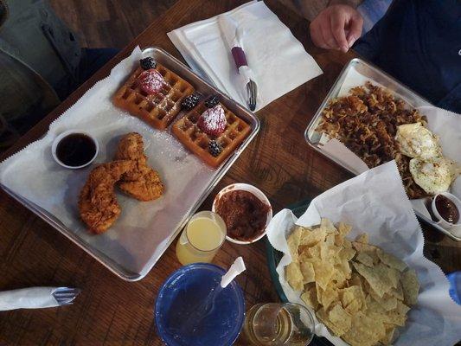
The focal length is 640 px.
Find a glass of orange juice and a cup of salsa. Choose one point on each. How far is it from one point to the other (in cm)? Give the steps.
Glass of orange juice: at (201, 238), depth ~ 86.3 cm
Cup of salsa: at (243, 212), depth ~ 91.8 cm
Offset across the image ~ 6.6 cm
Depth offset = 91.8 - 86.3 = 5.5 cm
Distance = sqrt(offset across the image**2 + depth offset**2) = sqrt(6.6**2 + 5.5**2) = 8.6 cm
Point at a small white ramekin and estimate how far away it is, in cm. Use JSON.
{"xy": [257, 195], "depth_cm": 92.6}
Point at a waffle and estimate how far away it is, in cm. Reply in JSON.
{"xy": [156, 102], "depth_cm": 98.2}
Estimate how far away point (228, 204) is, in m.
0.92
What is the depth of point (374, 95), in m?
1.07
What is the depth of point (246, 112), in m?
0.99
